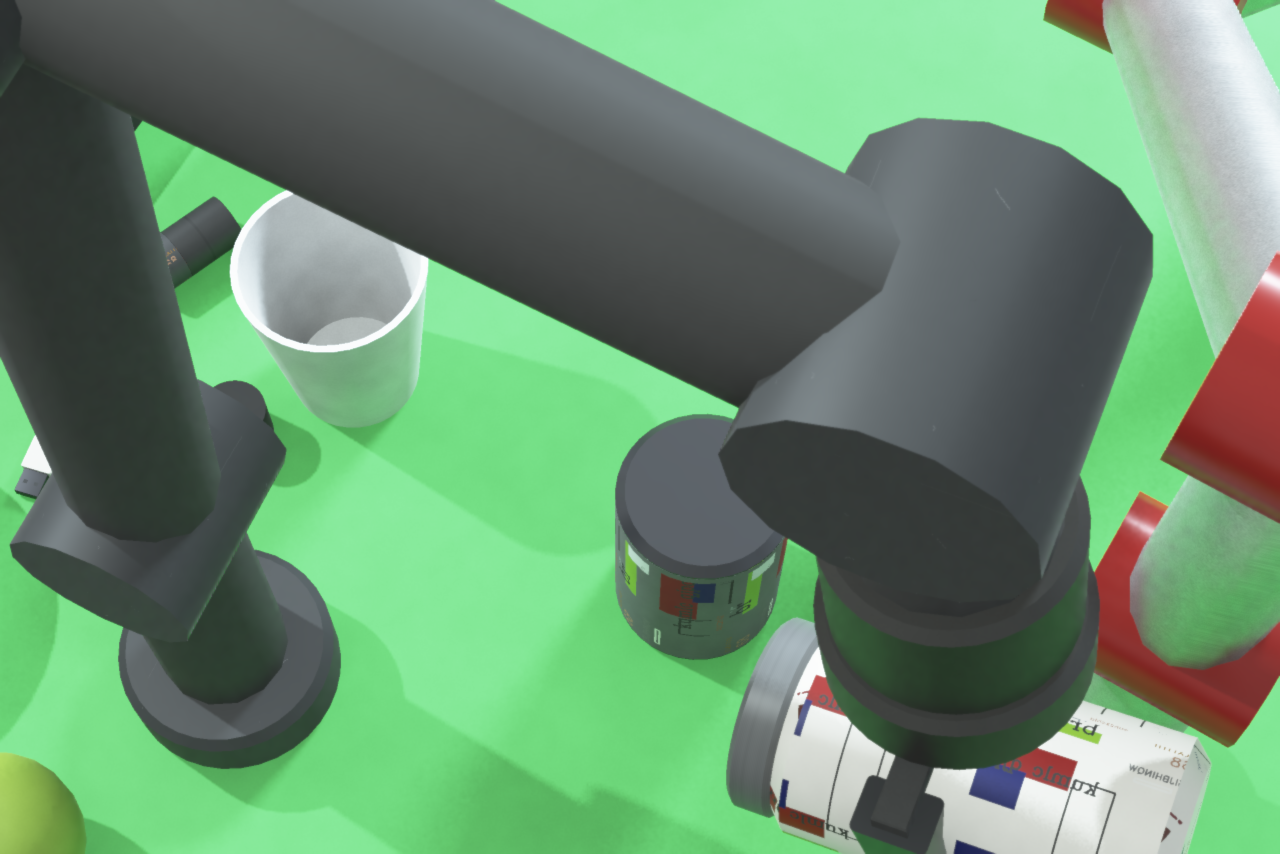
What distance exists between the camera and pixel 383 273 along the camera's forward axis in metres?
0.978

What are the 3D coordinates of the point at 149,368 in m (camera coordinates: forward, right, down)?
(0.618, -0.144, -0.017)

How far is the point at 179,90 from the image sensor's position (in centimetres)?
42.0

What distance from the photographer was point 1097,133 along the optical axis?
1.068 metres

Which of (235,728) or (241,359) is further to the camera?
(241,359)

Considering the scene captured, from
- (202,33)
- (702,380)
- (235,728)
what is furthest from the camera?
(235,728)

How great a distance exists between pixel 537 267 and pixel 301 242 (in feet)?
1.798

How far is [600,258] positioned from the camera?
0.422m

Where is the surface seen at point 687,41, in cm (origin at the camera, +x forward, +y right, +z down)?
(108.9, 2.5, -20.0)

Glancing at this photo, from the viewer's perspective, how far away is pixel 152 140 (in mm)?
1061

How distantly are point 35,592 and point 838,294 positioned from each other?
63.0 centimetres

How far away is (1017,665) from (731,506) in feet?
1.156

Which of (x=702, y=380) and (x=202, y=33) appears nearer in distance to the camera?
(x=202, y=33)

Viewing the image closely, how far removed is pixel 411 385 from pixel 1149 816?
0.473 meters

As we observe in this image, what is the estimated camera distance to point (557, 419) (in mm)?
997

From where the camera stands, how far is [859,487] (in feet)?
1.404

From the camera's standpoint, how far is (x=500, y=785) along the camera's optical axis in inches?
36.32
